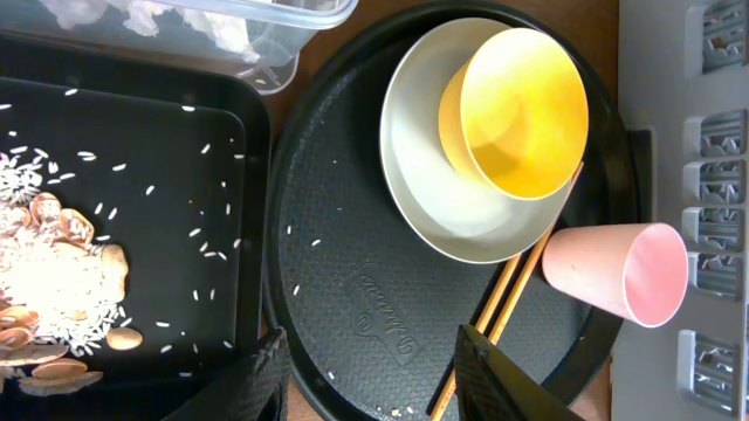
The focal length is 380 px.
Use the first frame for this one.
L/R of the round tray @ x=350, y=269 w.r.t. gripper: left
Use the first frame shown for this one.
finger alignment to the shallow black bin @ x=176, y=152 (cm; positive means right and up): [-11.9, +0.4]
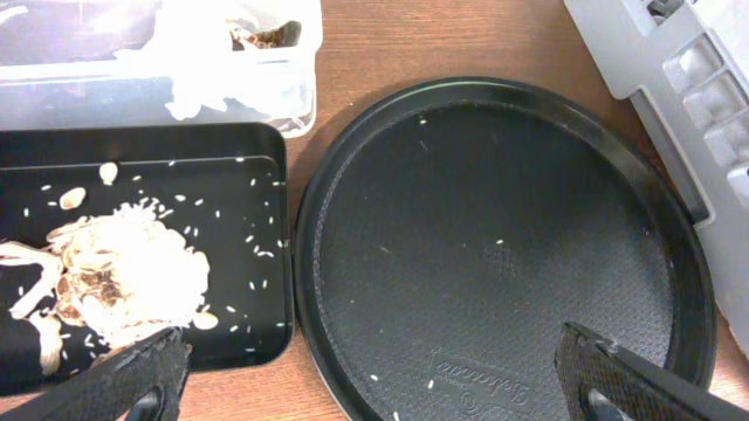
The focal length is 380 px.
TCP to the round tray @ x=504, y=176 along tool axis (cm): 27.3
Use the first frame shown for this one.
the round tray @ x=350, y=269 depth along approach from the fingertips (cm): 15.7
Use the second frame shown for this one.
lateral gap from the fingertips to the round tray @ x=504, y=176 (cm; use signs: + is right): +12.4
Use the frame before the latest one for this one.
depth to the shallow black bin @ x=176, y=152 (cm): 22.7
